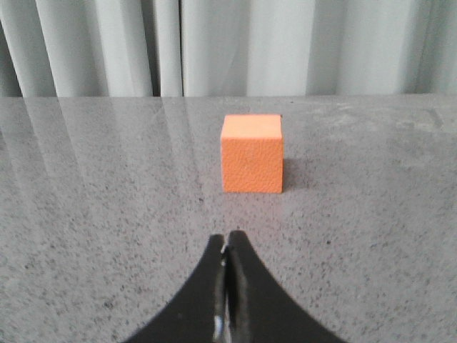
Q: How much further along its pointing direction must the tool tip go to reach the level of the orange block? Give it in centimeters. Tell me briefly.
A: Estimated 21.5 cm.
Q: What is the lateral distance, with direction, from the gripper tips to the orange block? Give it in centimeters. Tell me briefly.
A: Roughly 1.9 cm right.
